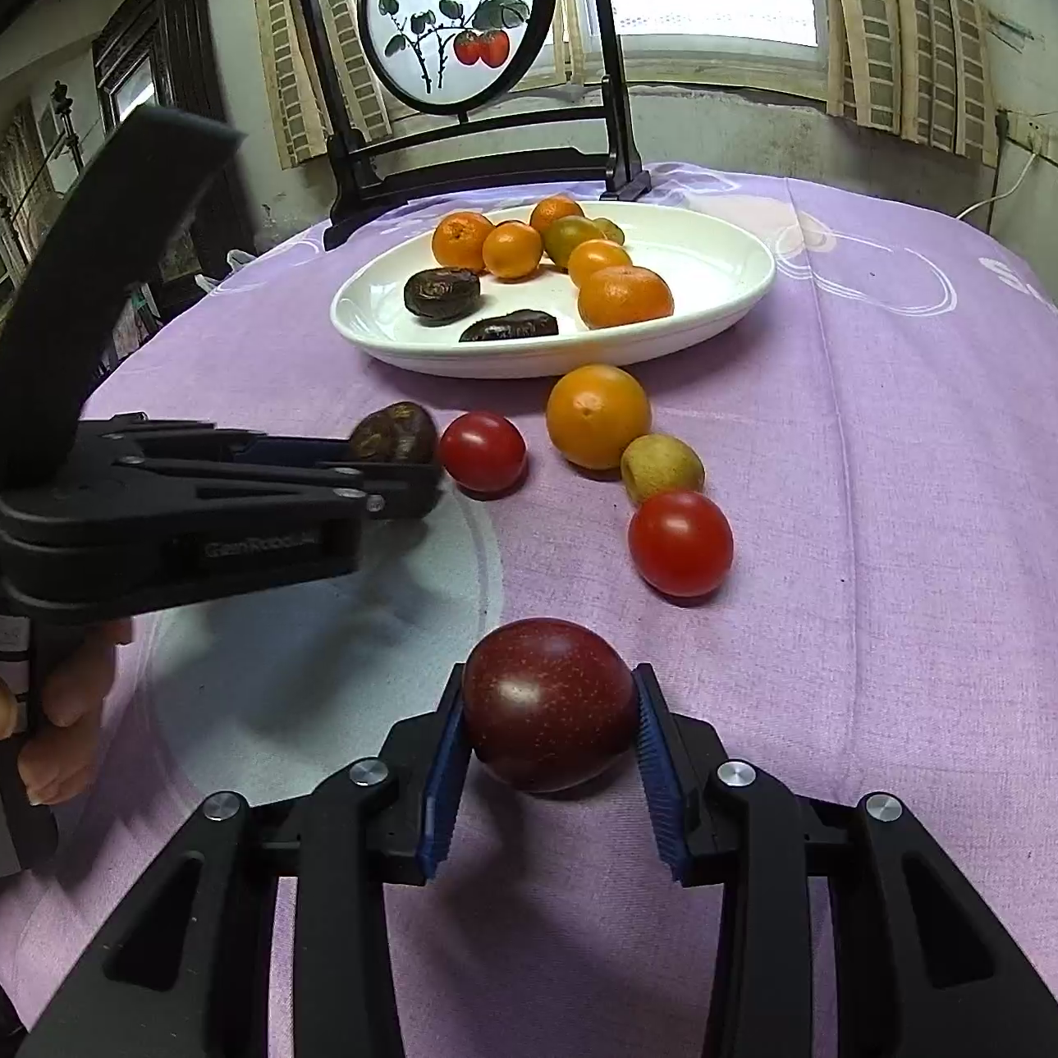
How far off is the white plate from whoever took this picture in centimetres? Just the number.
26.5
Tell me which of the tomato at 681,541 and the small yellow fruit at 658,463 sits nearer to the lens.
tomato
Is the tomato at 681,541 small enough across to fit a 4.1 cm opening?
Yes
distance the white plate at 717,267 and the small yellow fruit at 658,463
Measure in centimetres. Just the number.
19.9
